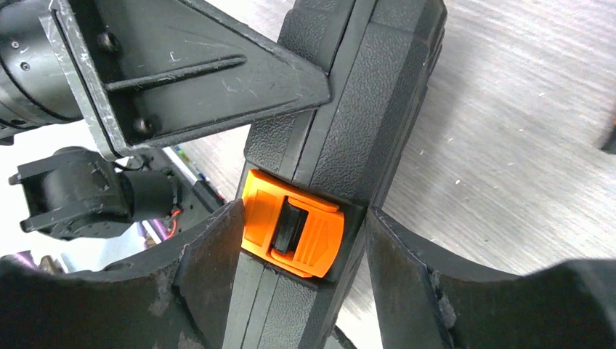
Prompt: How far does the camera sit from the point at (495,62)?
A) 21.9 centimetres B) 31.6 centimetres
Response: A

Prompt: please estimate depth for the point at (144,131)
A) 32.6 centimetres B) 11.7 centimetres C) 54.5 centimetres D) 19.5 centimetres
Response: B

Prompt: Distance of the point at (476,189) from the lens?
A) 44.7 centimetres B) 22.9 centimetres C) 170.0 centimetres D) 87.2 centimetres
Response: B

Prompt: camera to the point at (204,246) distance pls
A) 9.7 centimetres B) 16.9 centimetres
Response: A

